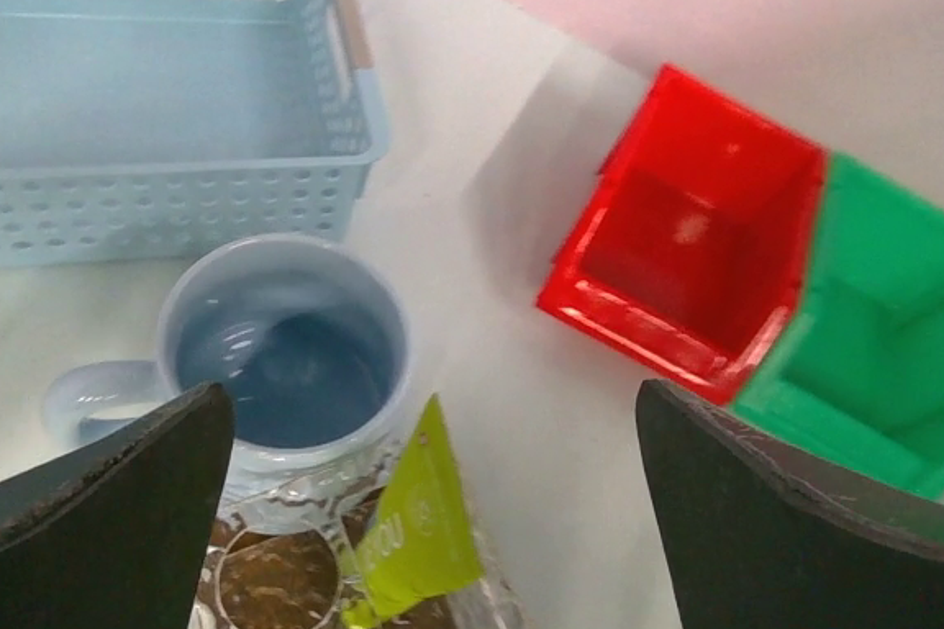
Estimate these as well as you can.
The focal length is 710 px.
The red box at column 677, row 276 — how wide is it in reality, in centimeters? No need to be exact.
12 cm
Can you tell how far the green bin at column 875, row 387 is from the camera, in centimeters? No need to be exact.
45 cm
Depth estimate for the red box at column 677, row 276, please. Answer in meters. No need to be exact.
0.46 m
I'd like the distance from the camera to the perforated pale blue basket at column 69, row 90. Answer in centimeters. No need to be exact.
42 cm
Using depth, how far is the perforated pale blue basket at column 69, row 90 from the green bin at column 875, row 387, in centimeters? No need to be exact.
54 cm
